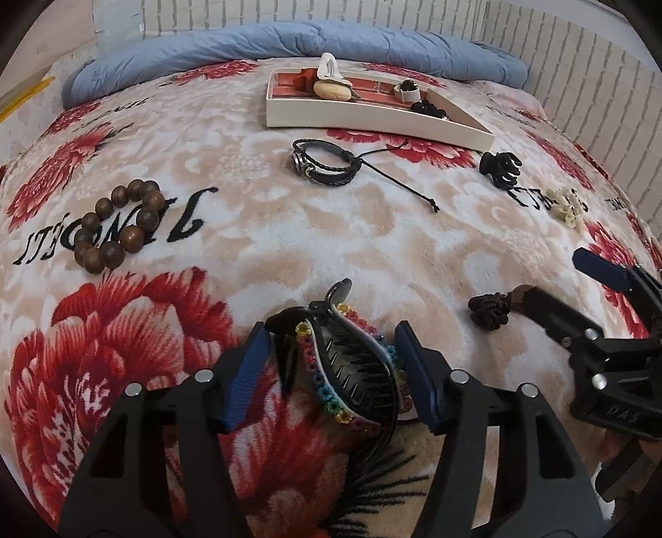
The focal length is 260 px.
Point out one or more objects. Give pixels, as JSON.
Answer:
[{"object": "wooden bead bracelet", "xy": [120, 226]}, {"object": "black leather bracelet", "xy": [323, 164]}]

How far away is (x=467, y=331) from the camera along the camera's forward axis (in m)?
0.13

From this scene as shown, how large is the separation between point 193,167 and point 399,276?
0.664 feet

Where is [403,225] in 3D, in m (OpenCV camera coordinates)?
(0.054, -0.028, 0.183)

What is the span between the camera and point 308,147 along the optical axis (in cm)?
23.8

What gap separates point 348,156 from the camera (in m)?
0.23

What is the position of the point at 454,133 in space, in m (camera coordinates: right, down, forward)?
(0.168, -0.177, 0.287)

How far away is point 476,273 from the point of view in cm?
16.0

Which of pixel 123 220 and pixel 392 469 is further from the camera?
pixel 123 220

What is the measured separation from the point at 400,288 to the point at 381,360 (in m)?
0.06

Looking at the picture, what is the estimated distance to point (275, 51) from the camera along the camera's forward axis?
60.6 centimetres

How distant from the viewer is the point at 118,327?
102 mm

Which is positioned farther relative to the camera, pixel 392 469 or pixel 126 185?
pixel 126 185

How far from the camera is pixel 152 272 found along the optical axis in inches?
5.21

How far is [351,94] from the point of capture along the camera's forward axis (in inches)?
12.84

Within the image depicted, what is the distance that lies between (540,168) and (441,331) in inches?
17.78

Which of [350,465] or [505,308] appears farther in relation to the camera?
[505,308]

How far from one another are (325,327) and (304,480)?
0.07 m
